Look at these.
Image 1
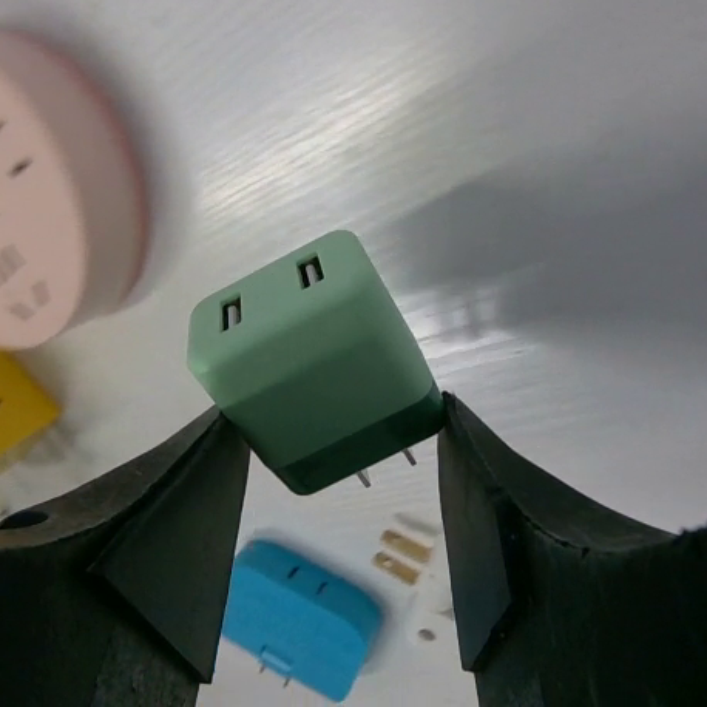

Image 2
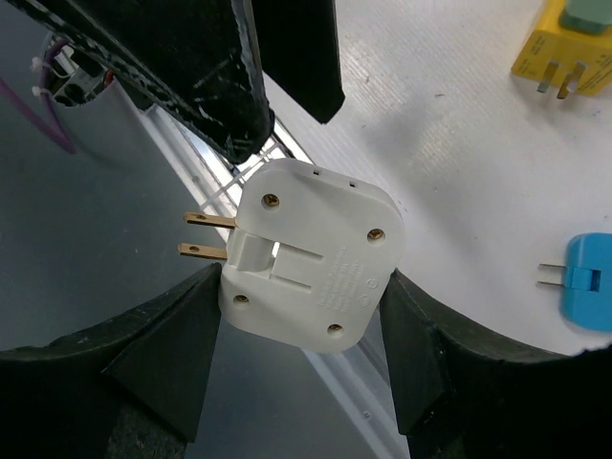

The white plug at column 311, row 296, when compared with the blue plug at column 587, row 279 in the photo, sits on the left.
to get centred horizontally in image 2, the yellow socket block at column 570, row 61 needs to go left.
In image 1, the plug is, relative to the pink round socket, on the right.
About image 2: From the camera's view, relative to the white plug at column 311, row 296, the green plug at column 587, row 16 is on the right.
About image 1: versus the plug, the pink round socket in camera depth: farther
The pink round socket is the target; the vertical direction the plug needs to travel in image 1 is up.
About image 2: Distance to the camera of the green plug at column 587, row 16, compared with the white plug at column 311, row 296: farther.
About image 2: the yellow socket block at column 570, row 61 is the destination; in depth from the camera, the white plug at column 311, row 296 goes farther
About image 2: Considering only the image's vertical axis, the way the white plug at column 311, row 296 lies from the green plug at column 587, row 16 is down.
